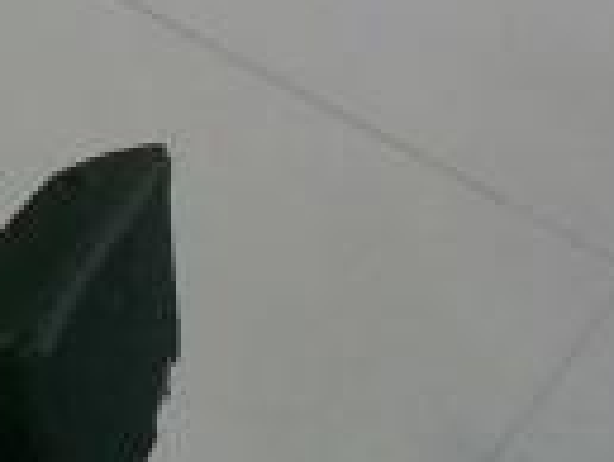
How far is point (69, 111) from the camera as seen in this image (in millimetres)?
232

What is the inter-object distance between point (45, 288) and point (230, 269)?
0.399ft

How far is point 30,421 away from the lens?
0.230 ft

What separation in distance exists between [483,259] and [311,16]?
0.077 meters

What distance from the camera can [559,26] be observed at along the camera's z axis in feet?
0.693

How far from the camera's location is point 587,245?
18.0cm

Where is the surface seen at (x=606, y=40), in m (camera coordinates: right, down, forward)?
(0.062, -0.039, 0.206)

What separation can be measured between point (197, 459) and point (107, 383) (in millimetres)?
98

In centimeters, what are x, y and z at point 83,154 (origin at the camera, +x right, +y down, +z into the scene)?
(-4.7, -1.6, 22.3)

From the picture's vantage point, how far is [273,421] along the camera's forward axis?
17.7 cm

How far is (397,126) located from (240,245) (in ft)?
0.129

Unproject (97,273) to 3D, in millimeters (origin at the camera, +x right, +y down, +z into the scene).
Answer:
(-16, 3, 80)

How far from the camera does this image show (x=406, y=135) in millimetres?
204

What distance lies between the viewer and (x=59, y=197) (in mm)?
90

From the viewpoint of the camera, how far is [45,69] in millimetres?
242

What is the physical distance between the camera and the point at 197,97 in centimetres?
22.5
